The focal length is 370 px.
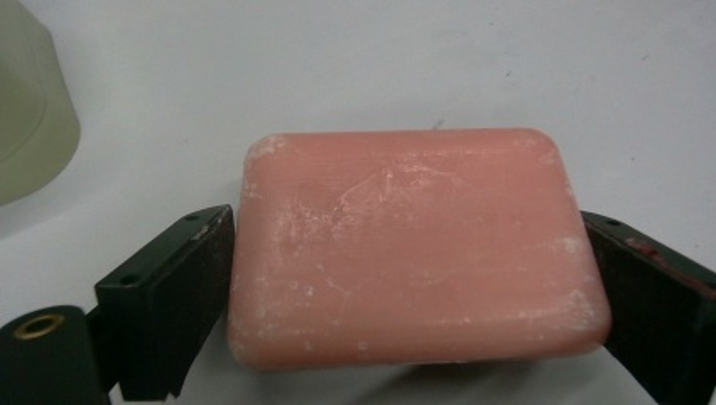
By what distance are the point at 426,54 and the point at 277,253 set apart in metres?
0.103

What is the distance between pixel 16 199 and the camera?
11.0cm

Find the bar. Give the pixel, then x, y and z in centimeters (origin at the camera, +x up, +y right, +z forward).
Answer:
[414, 248], at (-0.9, 1.1, 6.9)

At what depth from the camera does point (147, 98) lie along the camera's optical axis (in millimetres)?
127

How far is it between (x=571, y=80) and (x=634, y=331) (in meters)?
0.099

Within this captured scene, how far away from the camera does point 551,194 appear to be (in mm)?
74

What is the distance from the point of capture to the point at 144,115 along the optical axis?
0.124 metres

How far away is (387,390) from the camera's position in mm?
90

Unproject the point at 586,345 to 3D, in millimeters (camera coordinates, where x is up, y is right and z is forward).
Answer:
(-26, 41, 65)

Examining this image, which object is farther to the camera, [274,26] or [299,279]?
[274,26]

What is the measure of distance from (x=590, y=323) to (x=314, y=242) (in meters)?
0.051

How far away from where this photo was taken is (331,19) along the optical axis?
145 mm

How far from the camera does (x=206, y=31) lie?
141 mm

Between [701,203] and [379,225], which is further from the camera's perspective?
[701,203]

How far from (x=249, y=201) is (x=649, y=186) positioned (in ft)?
0.398

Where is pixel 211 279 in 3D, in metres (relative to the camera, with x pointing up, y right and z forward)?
(-0.016, -0.031, 0.077)

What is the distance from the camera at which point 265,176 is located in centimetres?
7.4

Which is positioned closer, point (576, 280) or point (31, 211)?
point (576, 280)
